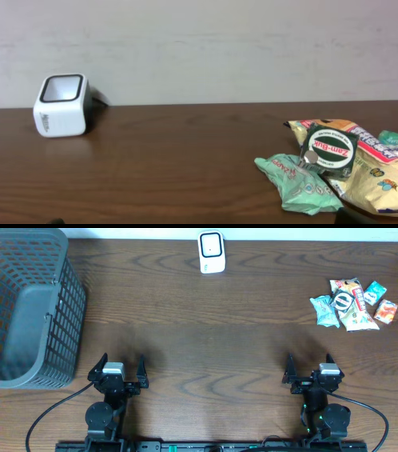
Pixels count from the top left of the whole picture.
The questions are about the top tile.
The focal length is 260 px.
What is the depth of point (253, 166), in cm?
40.8
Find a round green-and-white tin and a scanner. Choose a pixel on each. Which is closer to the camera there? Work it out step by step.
Round green-and-white tin: pixel (330, 149), depth ≈ 34.1 cm
Scanner: pixel (61, 105), depth ≈ 46.9 cm
Compare the depths: 34.1 < 46.9
Closer to the camera: round green-and-white tin
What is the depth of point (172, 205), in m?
0.338
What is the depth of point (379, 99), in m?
0.628
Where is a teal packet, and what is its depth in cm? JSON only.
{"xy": [298, 184], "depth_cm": 32.5}
